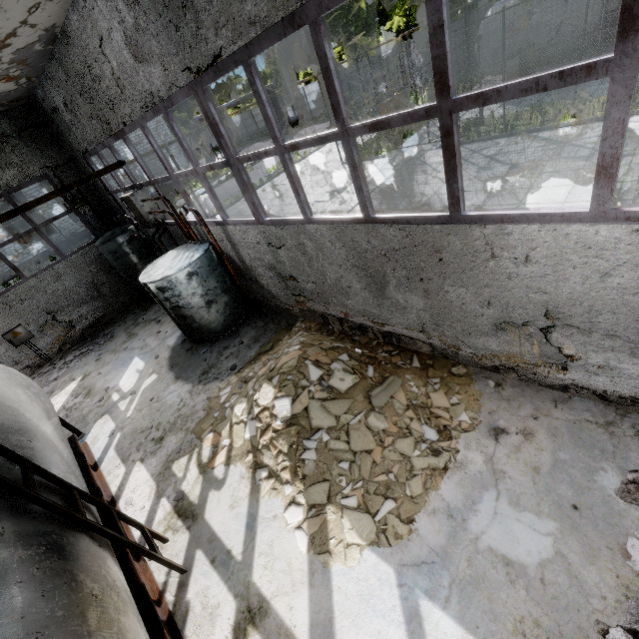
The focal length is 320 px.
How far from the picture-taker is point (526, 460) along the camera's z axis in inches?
159

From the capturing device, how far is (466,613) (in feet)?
10.5

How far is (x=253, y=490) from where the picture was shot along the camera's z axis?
5020mm

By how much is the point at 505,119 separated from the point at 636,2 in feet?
50.9

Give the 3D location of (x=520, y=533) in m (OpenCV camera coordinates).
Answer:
(2.22, 2.36, 3.52)

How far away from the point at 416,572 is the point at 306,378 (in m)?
2.87

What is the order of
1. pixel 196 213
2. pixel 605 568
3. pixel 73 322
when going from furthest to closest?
1. pixel 73 322
2. pixel 196 213
3. pixel 605 568

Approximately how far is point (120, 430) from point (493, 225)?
828cm

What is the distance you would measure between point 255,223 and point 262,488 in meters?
4.97

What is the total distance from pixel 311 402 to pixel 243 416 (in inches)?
58.4

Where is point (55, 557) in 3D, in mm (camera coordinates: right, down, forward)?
(-2191, 1975, 2650)

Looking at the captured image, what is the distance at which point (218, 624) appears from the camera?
386 cm

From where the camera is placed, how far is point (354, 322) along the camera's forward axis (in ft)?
22.0

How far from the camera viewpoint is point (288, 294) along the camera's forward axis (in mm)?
7750

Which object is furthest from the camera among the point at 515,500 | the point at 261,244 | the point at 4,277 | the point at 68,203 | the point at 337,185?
the point at 4,277

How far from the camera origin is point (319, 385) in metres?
5.28

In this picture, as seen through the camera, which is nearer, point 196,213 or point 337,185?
point 196,213

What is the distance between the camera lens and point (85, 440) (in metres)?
7.44

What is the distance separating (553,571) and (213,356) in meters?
7.31

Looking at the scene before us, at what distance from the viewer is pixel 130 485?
596cm

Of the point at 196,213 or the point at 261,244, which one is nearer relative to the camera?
the point at 261,244

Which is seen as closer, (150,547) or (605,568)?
(605,568)

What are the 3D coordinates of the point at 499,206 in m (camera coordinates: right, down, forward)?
(5.15, -3.24, 9.13)
